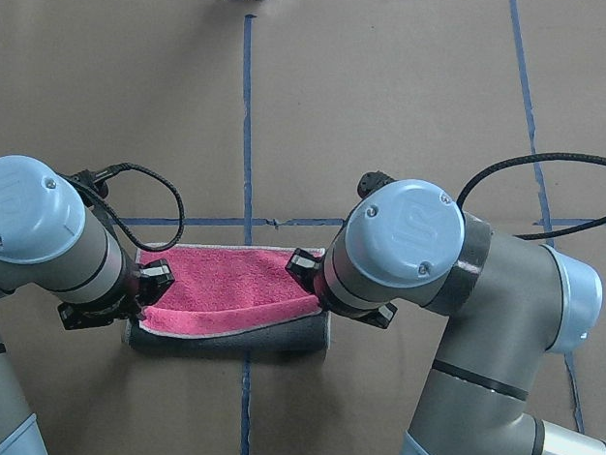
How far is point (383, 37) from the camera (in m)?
1.012
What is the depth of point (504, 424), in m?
0.498
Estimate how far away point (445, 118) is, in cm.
95.7
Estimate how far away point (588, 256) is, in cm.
88.9
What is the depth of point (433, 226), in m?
0.473
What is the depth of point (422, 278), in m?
0.481
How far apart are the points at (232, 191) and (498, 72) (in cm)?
43.2
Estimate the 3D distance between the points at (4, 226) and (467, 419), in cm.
35.8
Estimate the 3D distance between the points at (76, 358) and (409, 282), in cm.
48.2
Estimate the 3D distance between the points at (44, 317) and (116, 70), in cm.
38.4
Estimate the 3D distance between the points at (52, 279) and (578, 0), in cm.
93.0
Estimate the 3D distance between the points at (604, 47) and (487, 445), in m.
0.774
